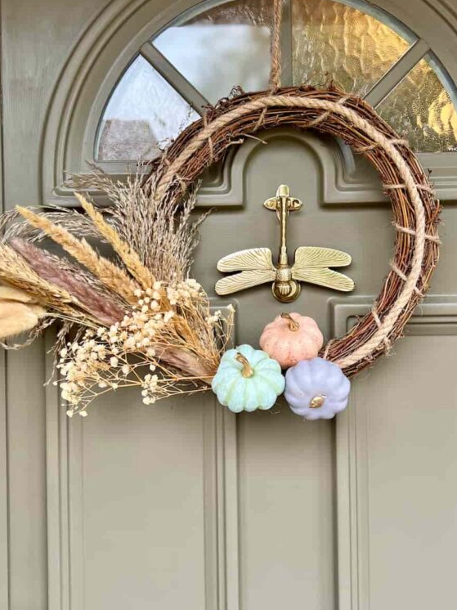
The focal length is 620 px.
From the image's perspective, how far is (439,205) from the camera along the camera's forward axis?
80 cm

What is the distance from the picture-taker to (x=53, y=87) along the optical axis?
84cm

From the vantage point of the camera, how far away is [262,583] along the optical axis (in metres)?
0.87

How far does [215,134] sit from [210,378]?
0.31 metres

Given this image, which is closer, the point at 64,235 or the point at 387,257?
the point at 64,235

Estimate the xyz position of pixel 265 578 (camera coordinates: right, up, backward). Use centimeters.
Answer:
(5, -38, -87)

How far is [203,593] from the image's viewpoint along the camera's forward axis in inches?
34.4

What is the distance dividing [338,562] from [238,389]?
1.05 ft

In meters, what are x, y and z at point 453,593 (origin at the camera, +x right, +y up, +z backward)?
(0.31, -0.40, -0.87)

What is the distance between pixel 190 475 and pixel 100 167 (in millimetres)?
445

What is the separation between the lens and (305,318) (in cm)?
79

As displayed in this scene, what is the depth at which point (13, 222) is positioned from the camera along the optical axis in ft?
2.74

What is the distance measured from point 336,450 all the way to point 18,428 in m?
0.44

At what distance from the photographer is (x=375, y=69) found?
0.86 metres

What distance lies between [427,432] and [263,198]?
0.39 m

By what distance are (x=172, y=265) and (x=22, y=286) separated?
18 cm

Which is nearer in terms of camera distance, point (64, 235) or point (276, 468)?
point (64, 235)

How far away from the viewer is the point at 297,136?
84 centimetres

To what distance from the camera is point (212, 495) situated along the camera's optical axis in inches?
34.2

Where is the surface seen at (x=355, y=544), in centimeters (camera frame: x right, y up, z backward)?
(17, -33, -86)
